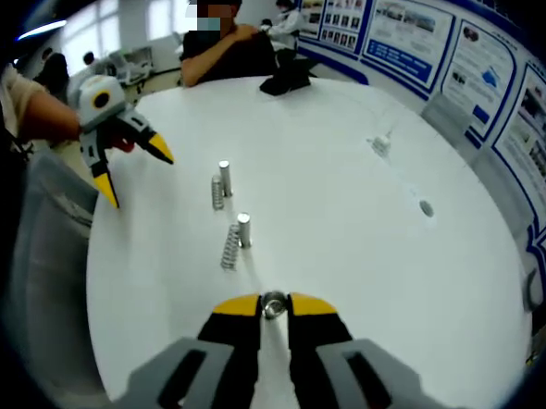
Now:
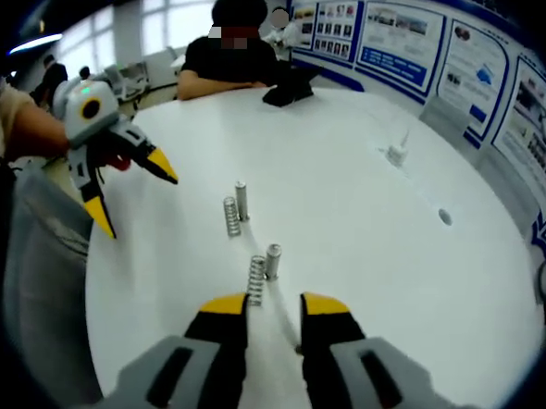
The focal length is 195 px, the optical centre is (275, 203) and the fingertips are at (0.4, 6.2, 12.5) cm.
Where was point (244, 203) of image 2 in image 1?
[228, 180]
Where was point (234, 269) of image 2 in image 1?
[218, 241]
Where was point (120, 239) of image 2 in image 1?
[123, 208]
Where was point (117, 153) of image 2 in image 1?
[123, 137]
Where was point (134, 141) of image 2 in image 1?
[138, 127]
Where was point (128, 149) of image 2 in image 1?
[132, 134]
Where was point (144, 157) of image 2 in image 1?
[146, 141]
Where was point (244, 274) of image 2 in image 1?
[223, 242]
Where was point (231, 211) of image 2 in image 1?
[218, 188]
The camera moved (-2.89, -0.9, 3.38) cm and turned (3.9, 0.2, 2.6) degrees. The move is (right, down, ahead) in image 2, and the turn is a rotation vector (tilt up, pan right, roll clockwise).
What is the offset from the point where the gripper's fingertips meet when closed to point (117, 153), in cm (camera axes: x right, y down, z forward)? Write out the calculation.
Match in image 1: (123, 137)
Lens distortion: too large to triangulate
Depth ≈ 18.9 cm
Right of the camera ≈ -20.8 cm
Down from the camera ≈ -6.6 cm
From the fingertips = (right, down, depth) - fingertips = (-20.8, -6.6, 18.9) - (0.4, 6.2, 12.5) = (-21.2, -12.8, 6.4) cm
Between the fingers? no
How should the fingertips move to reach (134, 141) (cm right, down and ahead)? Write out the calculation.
Match in image 1: (138, 127)
Lens distortion: too large to triangulate
Depth ≈ 17.9 cm
Right of the camera ≈ -16.7 cm
Down from the camera ≈ -7.4 cm
From the fingertips = (right, down, depth) - fingertips = (-16.7, -7.4, 17.9) - (0.4, 6.2, 12.5) = (-17.1, -13.6, 5.4) cm
Between the fingers? no
